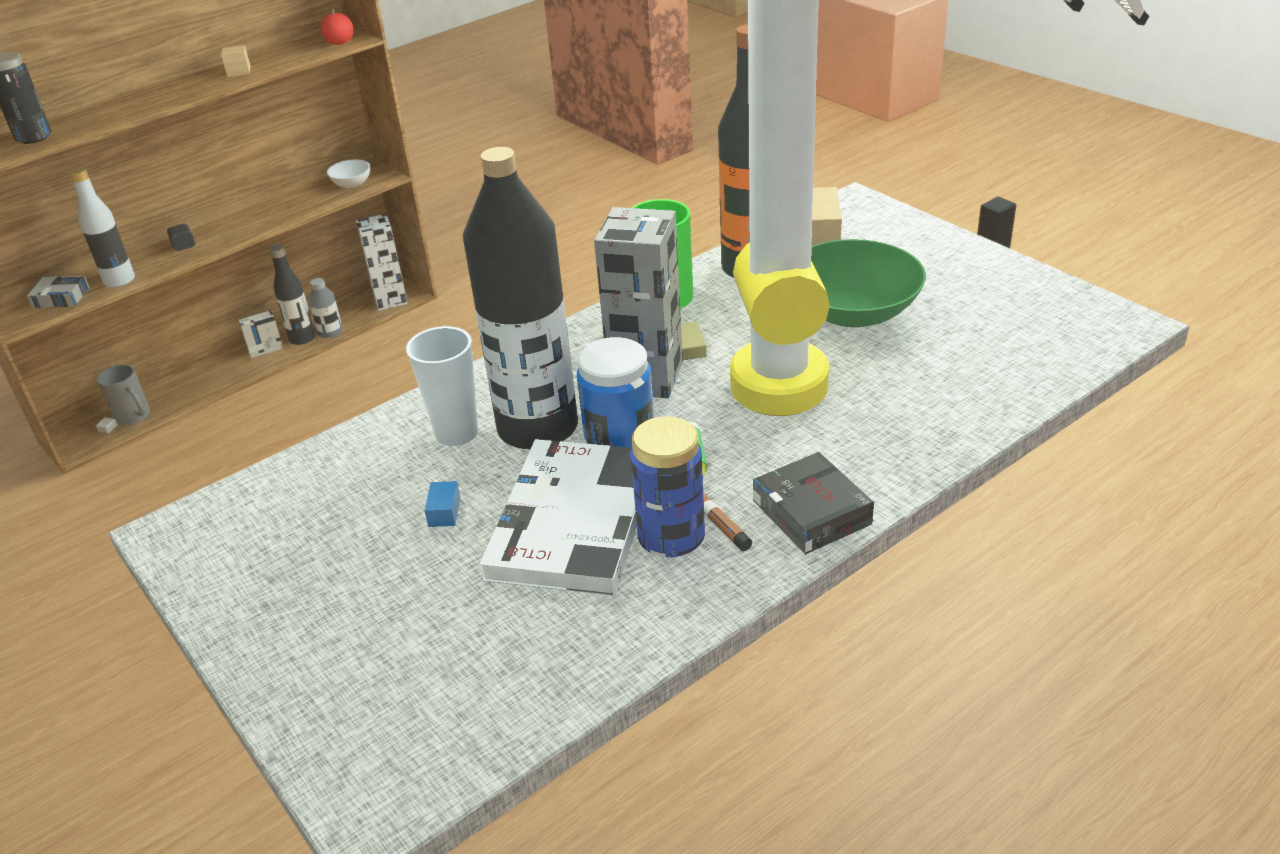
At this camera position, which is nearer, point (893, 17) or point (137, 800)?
point (137, 800)

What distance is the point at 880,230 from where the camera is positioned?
1.546 metres

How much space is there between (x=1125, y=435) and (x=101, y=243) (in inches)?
77.60

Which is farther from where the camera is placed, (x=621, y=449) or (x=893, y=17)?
(x=893, y=17)

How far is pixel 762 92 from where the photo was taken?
1.057 metres

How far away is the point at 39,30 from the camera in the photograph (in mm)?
2111

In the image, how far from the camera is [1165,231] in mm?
2816

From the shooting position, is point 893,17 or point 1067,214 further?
point 893,17

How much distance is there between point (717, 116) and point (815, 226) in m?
2.145

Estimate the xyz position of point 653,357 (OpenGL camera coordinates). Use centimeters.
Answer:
(1.4, 7.4, -125.5)

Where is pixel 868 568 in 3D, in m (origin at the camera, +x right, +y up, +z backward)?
(0.387, -0.240, -2.002)

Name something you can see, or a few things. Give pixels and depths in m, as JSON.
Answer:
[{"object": "bowl", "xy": [866, 280], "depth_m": 1.430}]

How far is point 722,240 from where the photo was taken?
4.802 ft

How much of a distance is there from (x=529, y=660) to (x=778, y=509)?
0.271 metres

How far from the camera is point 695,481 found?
1.043m

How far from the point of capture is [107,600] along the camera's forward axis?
2058mm

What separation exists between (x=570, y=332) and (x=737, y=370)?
0.788ft

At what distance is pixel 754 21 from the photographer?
1024 mm
